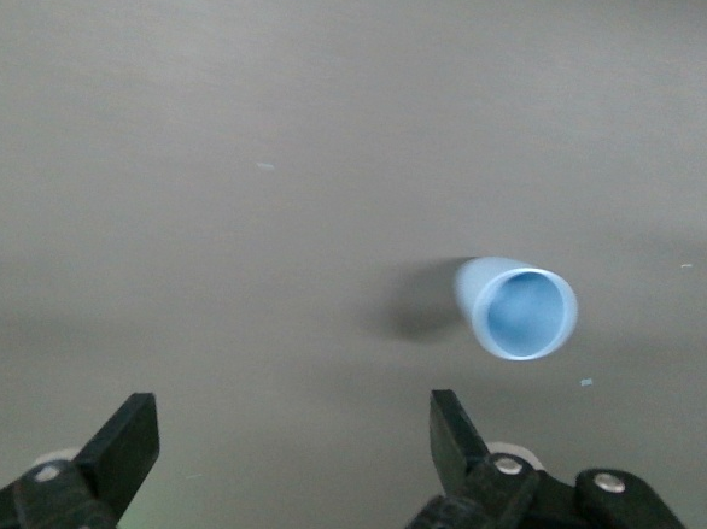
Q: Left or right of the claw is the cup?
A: I'd say right.
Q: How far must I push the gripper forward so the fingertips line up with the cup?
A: About 28.5 centimetres, forward only.
